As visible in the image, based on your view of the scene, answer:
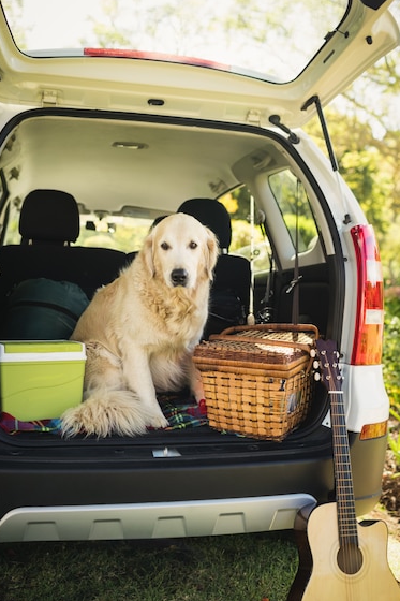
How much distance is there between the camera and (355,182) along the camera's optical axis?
1161 centimetres

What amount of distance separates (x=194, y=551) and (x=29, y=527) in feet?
3.21

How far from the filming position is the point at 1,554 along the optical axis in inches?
103

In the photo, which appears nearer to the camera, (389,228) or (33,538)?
(33,538)

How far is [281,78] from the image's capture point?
8.66 feet

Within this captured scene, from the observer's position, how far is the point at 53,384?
258cm

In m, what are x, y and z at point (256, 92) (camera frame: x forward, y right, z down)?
(2.63, 0.25, -0.92)

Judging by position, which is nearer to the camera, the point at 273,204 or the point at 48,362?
the point at 48,362

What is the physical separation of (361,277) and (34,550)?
6.25ft

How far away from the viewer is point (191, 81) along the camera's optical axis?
2.54 m

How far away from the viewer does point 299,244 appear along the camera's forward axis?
4.01 metres

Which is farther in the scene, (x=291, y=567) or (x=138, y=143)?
(x=138, y=143)

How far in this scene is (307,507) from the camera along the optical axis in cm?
217

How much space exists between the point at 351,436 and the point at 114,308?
144cm

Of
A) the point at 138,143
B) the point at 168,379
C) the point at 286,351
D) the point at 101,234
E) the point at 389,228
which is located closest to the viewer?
the point at 286,351

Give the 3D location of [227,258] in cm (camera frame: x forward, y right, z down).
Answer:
(386, 18, -28)

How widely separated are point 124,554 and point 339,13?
247 centimetres

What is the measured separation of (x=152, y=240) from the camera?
3.05m

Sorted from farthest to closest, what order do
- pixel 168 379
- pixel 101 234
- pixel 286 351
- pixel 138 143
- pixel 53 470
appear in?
1. pixel 101 234
2. pixel 138 143
3. pixel 168 379
4. pixel 286 351
5. pixel 53 470

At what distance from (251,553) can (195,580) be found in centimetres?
37

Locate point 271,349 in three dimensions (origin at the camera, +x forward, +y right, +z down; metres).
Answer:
(2.49, 0.30, 0.21)

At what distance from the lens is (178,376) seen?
329cm

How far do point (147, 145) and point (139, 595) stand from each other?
2.83 m
